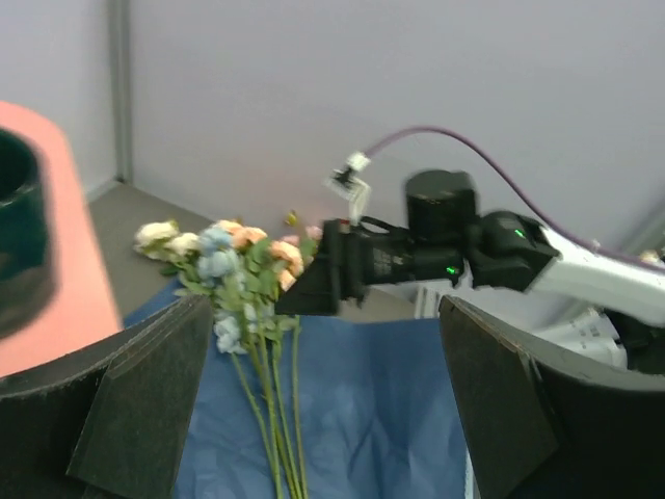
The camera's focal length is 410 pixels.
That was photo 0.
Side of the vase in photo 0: left.
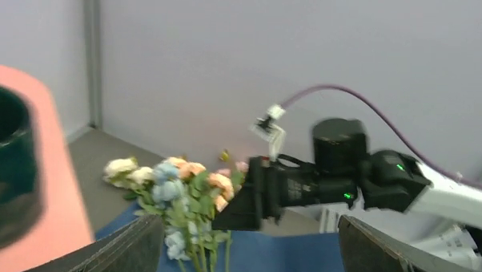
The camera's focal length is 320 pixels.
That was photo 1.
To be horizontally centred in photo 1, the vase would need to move right.
